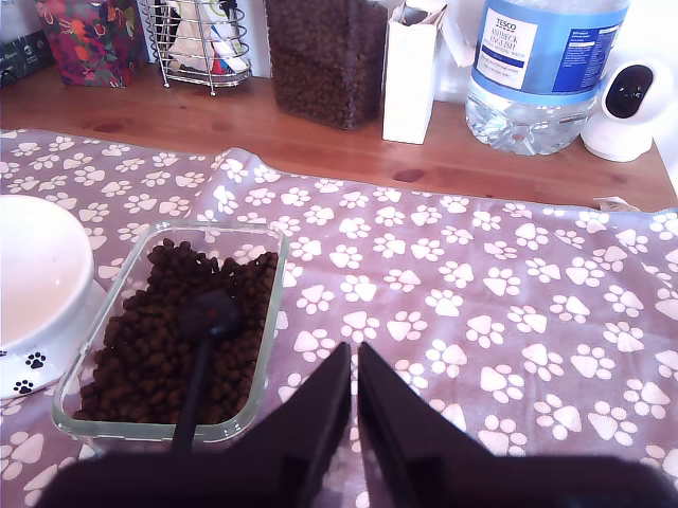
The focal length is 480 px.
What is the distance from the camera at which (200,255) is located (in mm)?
402

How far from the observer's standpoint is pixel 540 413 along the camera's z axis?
1.115ft

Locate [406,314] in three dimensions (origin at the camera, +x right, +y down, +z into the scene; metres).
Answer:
(0.051, 0.049, 0.406)

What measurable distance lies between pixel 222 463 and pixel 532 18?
56.2 centimetres

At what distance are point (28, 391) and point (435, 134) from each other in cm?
53.2

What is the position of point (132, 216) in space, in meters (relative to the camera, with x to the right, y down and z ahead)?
(-0.221, -0.042, 0.500)

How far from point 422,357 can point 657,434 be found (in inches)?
6.52

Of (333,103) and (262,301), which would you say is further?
(333,103)

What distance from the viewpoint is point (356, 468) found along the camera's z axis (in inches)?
12.13

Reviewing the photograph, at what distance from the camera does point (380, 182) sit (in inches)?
22.05

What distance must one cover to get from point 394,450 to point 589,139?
63.4 centimetres

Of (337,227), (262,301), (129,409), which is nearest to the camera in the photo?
(129,409)

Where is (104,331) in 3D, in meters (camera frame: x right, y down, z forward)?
(-0.159, 0.049, 0.317)

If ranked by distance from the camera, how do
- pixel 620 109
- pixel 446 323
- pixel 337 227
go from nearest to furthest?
1. pixel 446 323
2. pixel 337 227
3. pixel 620 109

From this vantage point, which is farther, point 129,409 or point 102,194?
point 102,194

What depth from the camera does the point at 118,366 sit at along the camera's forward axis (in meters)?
0.31

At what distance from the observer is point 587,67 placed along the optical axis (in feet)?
1.74

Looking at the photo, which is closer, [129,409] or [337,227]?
[129,409]

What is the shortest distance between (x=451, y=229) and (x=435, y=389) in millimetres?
193

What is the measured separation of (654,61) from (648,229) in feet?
0.68

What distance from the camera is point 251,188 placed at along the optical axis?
54.2cm

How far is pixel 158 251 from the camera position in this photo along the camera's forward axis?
15.22 inches

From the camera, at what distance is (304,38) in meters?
0.60
